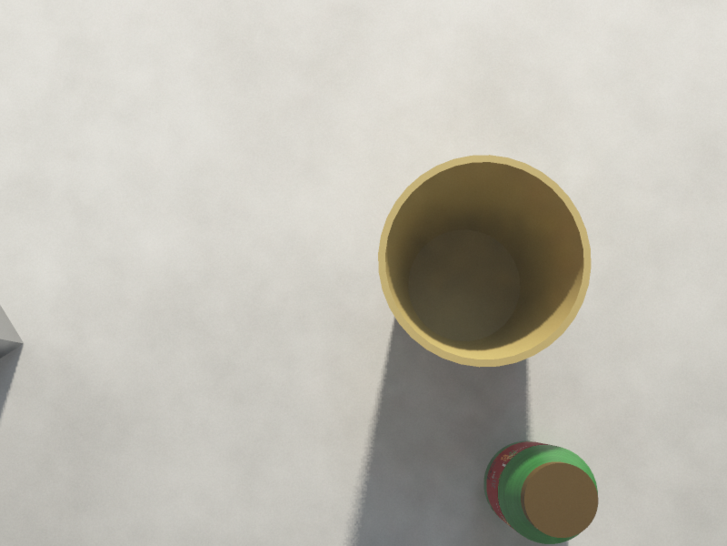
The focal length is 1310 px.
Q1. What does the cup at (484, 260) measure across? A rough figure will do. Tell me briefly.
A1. Approximately 9 cm.

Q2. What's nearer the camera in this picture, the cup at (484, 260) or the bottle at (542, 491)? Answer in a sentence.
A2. It looks like the bottle is nearer.

